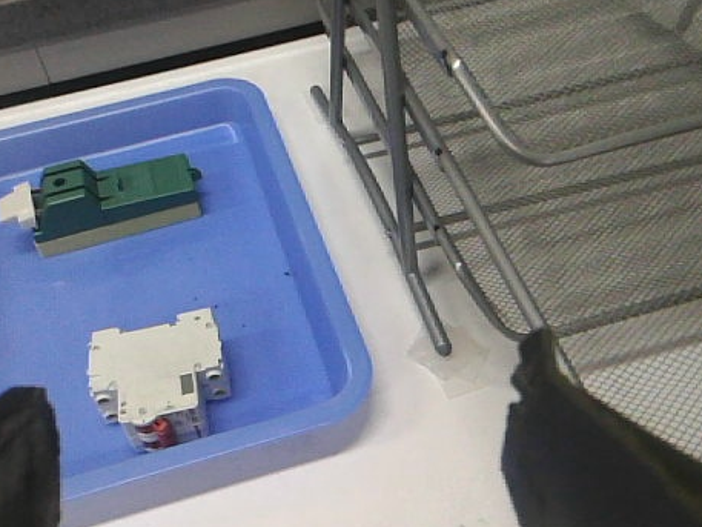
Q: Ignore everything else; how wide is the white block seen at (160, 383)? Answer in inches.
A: 3.0 in
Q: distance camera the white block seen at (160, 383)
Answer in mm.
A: 416 mm
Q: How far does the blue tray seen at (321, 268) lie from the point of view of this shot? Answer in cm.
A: 47.0 cm
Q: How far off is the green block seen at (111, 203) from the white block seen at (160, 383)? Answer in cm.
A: 16.1 cm
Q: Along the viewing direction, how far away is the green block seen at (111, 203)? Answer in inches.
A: 20.7 in
